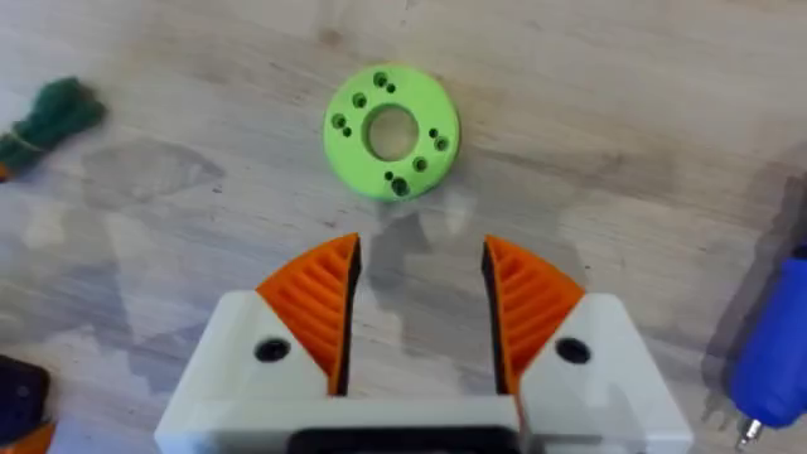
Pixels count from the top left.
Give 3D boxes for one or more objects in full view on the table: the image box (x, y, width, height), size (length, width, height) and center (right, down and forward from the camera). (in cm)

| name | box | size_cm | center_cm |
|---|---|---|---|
| green round disc | [323, 64, 137, 137] | [8.7, 8.6, 2.2] | [-0.8, -6.2, 31.1] |

